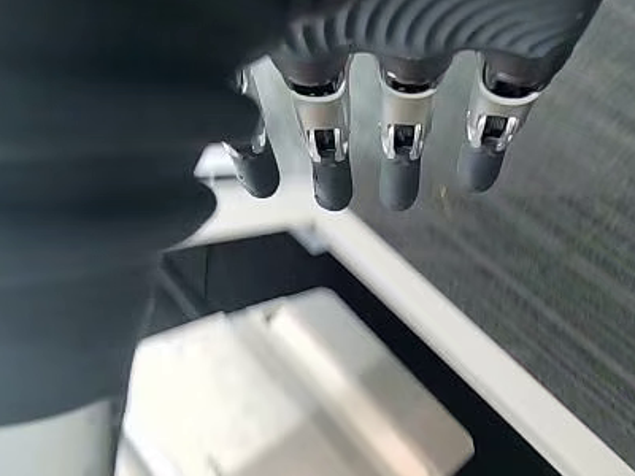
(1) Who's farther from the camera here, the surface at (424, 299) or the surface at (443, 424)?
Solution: The surface at (424, 299).
